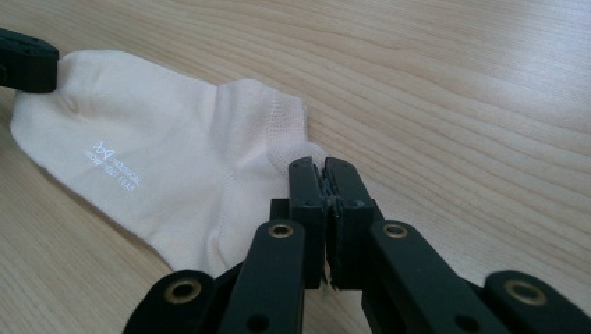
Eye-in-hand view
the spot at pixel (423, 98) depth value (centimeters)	15.3
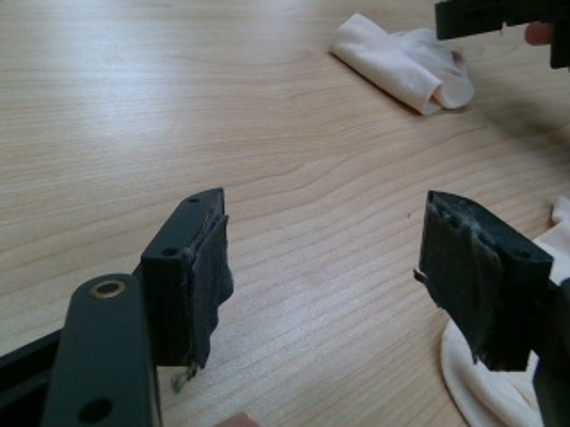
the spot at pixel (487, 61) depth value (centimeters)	34.8
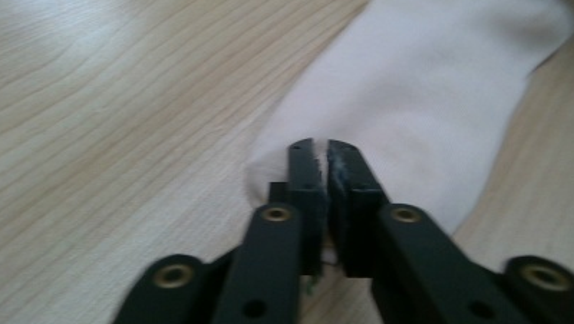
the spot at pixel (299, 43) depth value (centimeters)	14.3
